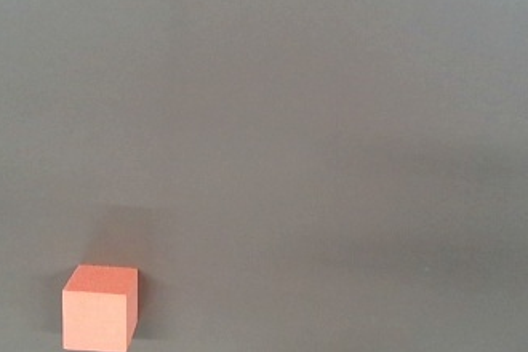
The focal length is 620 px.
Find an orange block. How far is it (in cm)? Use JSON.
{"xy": [103, 293], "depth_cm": 58.1}
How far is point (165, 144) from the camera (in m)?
0.59
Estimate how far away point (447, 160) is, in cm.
59.8
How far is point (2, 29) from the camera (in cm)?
55.7
